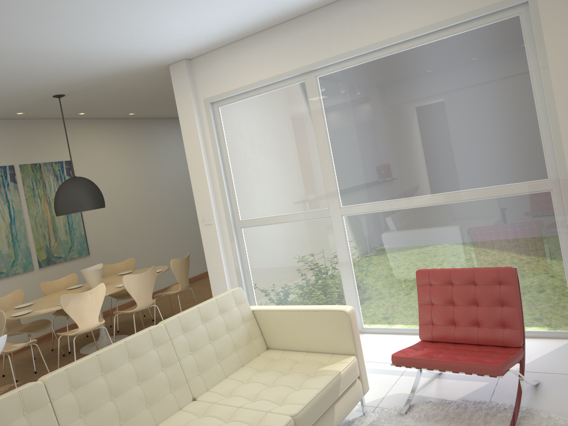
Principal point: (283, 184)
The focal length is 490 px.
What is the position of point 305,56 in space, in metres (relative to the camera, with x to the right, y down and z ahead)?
(0.21, -1.25, 4.81)

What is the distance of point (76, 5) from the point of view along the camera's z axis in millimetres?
3625

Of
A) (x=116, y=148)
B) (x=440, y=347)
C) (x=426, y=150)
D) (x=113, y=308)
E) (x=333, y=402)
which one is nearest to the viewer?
(x=333, y=402)

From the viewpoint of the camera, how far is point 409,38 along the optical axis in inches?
168

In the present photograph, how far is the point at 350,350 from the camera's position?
3.24 meters

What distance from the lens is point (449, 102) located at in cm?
419

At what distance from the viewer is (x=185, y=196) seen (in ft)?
31.5

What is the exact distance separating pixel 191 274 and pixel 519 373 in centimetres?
720

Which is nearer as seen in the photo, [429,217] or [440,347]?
[440,347]

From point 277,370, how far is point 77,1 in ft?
9.66

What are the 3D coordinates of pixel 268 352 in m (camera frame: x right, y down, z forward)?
(-0.11, 1.21, 3.54)

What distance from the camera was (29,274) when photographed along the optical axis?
22.6ft

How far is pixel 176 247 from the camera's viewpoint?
9209mm

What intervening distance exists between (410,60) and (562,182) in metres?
1.58

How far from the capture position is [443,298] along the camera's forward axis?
3.48 m

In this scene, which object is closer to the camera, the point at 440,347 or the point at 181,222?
the point at 440,347

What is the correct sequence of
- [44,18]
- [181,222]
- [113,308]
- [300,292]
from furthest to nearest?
[181,222] → [113,308] → [300,292] → [44,18]

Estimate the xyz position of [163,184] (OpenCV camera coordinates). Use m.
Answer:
(-2.25, 0.01, 9.17)

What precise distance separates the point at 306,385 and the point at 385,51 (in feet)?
9.63

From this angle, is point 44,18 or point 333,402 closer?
point 333,402

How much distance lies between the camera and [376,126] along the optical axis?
4569 mm

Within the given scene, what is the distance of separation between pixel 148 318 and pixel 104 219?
6.14ft

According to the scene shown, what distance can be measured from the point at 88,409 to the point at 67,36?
3089 millimetres
